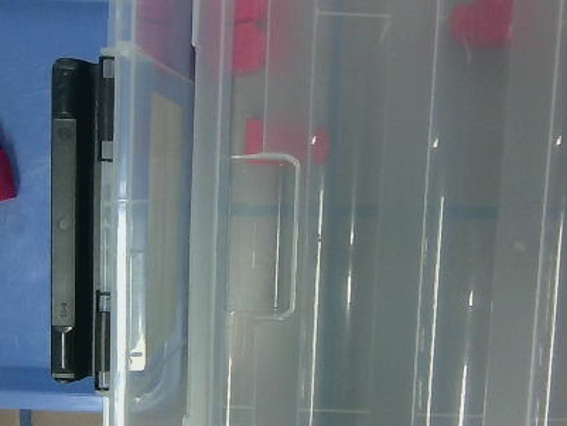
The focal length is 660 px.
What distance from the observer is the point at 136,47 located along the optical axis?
1.086 feet

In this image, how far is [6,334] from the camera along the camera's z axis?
503 mm

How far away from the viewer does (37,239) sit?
19.68 inches

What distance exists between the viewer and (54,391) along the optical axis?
1.614 feet

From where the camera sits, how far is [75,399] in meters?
0.49

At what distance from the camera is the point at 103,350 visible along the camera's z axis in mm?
347

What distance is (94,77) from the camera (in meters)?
0.35

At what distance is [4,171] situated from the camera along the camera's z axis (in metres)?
0.49

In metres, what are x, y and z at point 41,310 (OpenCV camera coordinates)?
(-0.189, 0.076, 0.503)

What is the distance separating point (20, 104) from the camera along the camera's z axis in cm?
49.5
